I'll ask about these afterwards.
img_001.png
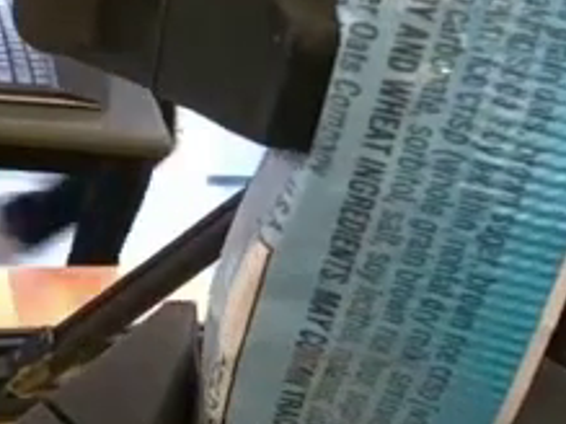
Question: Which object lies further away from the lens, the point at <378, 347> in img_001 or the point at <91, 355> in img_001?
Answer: The point at <91, 355> in img_001

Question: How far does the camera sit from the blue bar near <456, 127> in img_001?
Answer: Around 0.068m

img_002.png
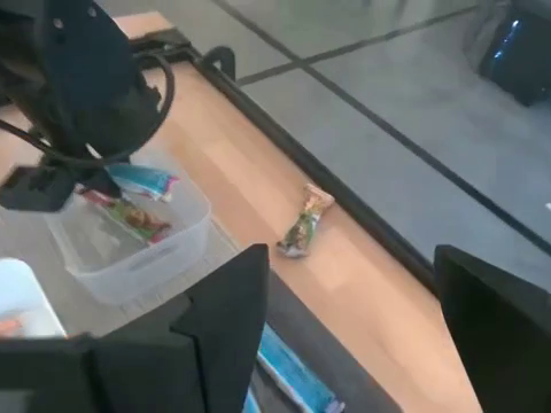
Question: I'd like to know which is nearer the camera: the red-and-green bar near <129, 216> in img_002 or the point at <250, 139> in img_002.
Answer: The red-and-green bar near <129, 216> in img_002

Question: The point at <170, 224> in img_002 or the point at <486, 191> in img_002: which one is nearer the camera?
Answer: The point at <170, 224> in img_002

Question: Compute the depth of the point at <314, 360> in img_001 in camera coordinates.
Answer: Around 0.073m

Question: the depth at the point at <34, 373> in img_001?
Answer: Around 0.524m

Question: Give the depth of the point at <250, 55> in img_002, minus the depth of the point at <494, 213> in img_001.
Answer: 2.316m

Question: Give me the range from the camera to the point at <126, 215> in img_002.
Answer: Around 0.455m

